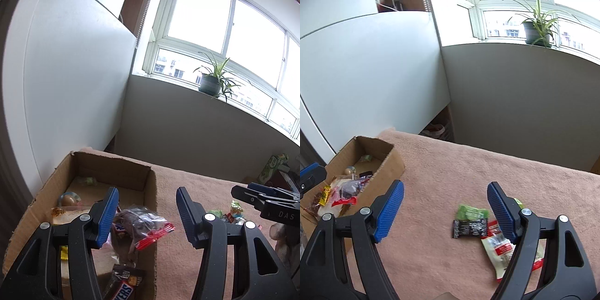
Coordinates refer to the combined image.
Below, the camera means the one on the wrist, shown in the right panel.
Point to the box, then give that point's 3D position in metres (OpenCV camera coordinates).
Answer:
[388, 161], at (-0.107, 0.021, 0.231)

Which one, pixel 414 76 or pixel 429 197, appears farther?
pixel 414 76

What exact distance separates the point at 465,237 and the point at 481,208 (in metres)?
0.051

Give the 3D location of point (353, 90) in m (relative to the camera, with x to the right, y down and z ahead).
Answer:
(-0.268, -0.165, 0.302)

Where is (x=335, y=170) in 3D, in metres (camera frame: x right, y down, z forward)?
(-0.284, 0.053, 0.266)

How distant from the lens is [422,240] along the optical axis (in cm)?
18.0

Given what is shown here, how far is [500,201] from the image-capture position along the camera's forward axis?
3.50 inches

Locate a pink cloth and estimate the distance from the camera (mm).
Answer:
[467,166], 271 mm

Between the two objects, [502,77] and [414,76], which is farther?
[502,77]

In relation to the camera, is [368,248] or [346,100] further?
[346,100]

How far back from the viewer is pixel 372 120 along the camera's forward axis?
0.392m

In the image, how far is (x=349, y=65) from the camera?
0.261 meters

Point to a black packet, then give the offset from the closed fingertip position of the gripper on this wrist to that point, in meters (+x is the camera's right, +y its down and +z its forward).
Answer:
[469,227], offset (0.033, 0.077, 0.049)

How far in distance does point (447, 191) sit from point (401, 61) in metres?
0.459

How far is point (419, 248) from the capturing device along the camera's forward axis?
6.70 inches

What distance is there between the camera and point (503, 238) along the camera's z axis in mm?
158

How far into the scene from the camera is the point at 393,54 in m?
0.377

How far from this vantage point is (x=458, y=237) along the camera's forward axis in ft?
0.584

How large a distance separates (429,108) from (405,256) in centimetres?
58.8

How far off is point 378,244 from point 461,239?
137 millimetres

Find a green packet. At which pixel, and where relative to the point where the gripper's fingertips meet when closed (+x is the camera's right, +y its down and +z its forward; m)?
(471, 212), offset (0.037, 0.062, 0.068)
